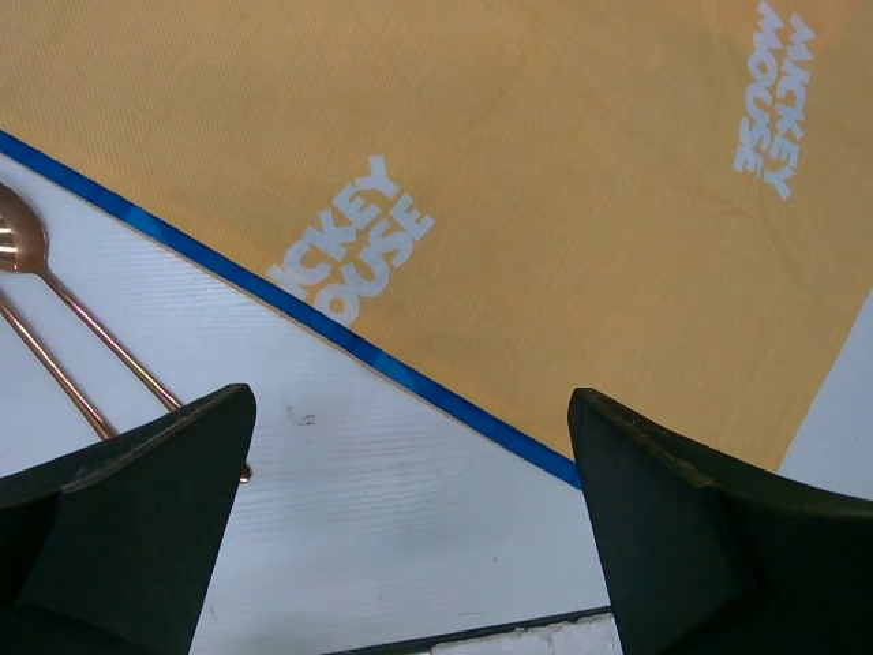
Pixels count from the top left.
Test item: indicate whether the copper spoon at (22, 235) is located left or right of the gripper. Left.
